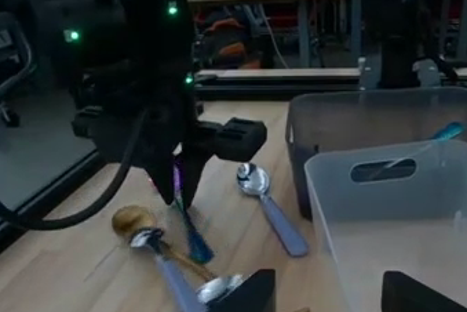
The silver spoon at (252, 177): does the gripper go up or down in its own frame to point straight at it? The gripper should go down.
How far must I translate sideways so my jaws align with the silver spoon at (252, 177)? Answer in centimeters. 5.9 centimeters left, roughly.
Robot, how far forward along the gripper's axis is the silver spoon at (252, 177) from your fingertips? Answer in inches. 14.7 inches or so.
